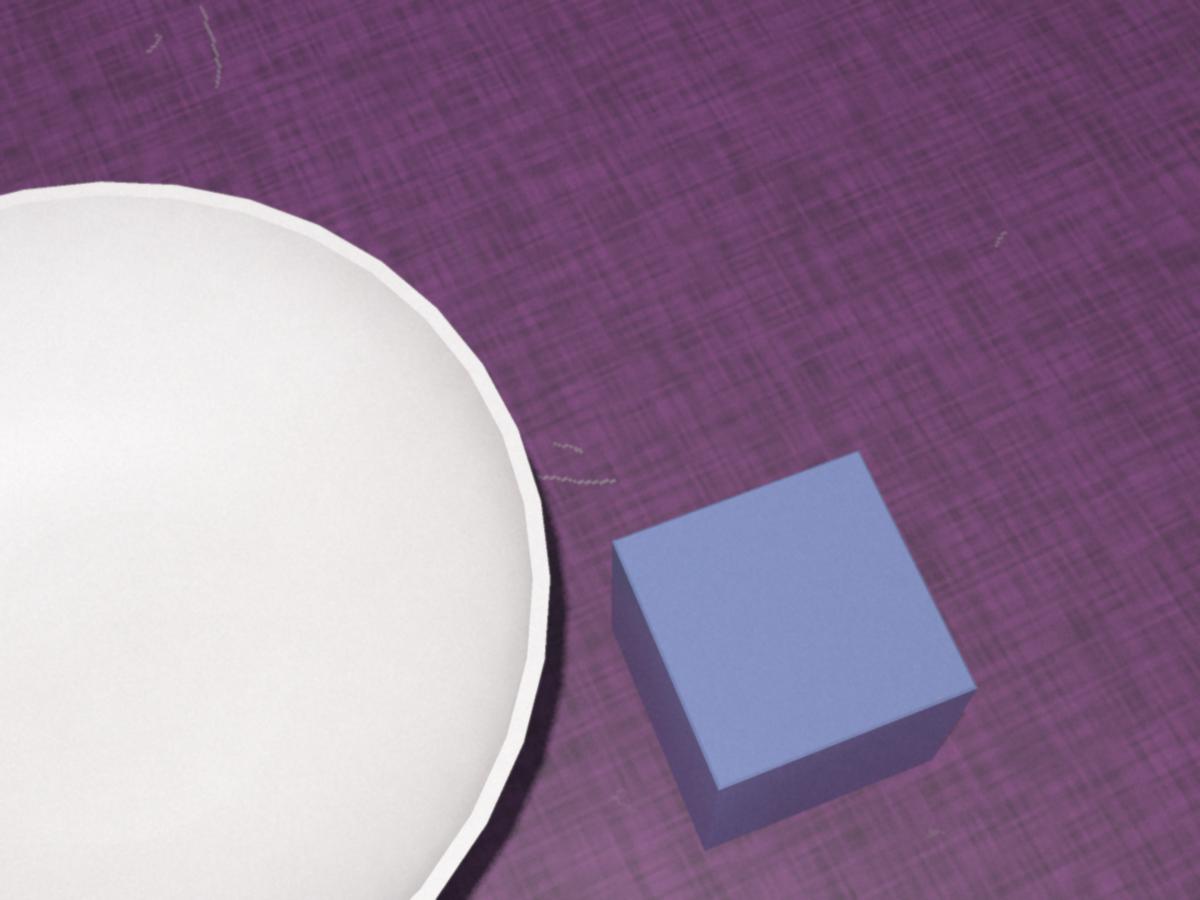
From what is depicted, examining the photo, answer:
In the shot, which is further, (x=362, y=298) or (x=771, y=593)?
(x=362, y=298)

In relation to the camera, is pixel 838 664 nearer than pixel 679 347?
Yes

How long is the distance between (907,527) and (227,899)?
0.156 meters

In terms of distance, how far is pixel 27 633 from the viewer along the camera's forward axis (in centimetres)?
36.4

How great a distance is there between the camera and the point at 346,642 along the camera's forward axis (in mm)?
362

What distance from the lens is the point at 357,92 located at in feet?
1.391

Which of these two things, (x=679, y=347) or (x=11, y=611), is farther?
(x=679, y=347)

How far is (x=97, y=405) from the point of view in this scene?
0.379m

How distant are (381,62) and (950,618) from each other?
0.614 feet

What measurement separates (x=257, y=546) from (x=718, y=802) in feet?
0.381

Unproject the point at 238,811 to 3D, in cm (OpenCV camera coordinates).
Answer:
(-7.0, 7.0, 34.8)

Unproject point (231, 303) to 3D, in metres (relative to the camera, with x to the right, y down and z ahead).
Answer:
(-0.076, -0.030, 0.371)

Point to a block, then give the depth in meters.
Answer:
(785, 648), 0.315 meters

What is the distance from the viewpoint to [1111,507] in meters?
0.379

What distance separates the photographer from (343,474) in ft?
1.216

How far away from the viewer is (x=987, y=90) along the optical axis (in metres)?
0.424

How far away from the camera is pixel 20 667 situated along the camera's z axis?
1.184ft

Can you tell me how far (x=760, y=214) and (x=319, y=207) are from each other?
0.101 m
